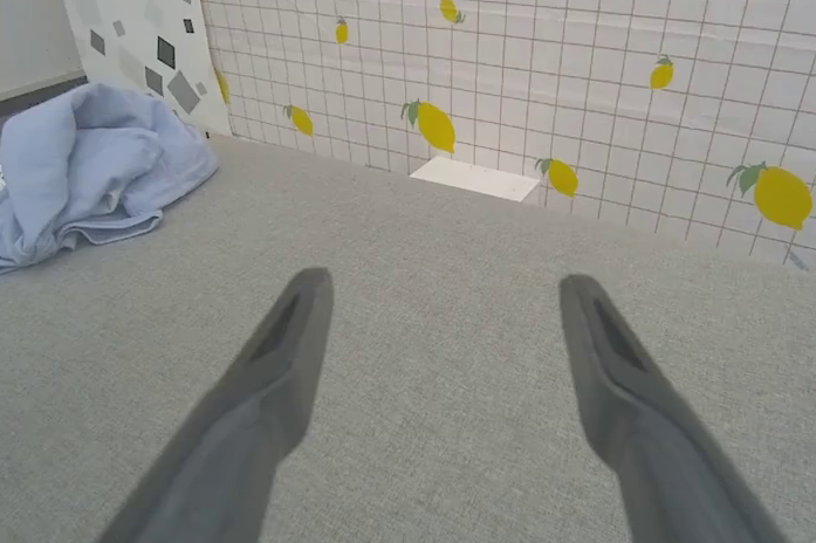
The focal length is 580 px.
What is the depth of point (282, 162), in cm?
59.7
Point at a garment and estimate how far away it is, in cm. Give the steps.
Position in the image: (80, 172)
Edge pixels: (55, 96), (106, 242)
Span in the image = √((106 - 55)² + (242 - 96)²) = 155 px
Actual span ≈ 12.3 cm
Depth = focal length · actual span / span in the image = 580 · 12.3 / 155 = 46.0 cm
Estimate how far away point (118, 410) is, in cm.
31.2
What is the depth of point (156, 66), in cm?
141.8
